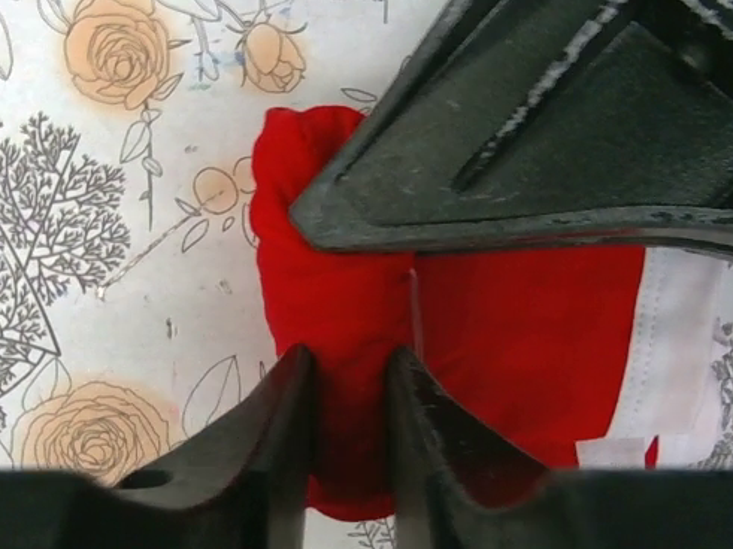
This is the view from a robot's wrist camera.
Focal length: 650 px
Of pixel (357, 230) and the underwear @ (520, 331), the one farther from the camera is the underwear @ (520, 331).
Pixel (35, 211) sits 16.3 cm from the camera.
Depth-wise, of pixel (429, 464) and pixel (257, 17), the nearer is pixel (429, 464).
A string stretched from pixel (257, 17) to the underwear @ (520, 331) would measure 11.0 cm.
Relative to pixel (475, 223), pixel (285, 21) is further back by 4.9 cm.
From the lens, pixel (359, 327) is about 13.7 cm away.
